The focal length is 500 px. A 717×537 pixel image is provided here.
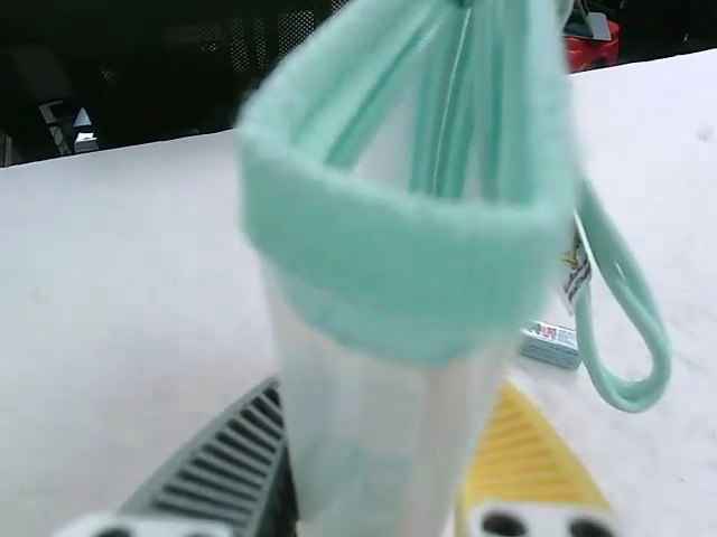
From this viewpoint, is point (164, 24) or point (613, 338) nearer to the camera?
point (613, 338)

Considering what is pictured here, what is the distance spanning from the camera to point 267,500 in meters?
0.083

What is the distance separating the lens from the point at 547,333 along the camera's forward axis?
0.926ft

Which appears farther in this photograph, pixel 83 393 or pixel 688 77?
pixel 688 77

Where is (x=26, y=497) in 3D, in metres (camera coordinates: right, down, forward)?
(-0.154, 0.107, 0.234)

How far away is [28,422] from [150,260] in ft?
0.410

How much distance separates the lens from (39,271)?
340 millimetres

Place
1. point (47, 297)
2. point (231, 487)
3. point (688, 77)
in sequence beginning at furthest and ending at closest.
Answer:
1. point (688, 77)
2. point (47, 297)
3. point (231, 487)

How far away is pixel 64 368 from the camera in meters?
0.286

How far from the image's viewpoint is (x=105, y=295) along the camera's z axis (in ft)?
1.068

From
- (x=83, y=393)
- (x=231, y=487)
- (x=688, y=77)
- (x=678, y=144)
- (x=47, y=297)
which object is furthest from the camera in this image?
(x=688, y=77)

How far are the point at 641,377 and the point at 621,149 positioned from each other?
24.8cm

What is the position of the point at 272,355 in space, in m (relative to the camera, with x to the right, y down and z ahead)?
(-0.049, 0.051, 0.292)

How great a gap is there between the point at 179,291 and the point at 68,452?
112mm

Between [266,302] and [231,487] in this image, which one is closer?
[231,487]

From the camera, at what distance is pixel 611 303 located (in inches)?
12.59

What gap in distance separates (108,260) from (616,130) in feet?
1.466

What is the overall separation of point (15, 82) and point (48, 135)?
0.157 metres

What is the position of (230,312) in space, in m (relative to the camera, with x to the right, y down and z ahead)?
(-0.079, 0.028, 0.315)

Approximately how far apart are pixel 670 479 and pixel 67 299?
35.2 centimetres

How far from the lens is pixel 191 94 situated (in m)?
0.576

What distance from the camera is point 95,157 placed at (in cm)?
42.8

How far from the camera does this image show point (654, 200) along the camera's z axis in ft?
1.300
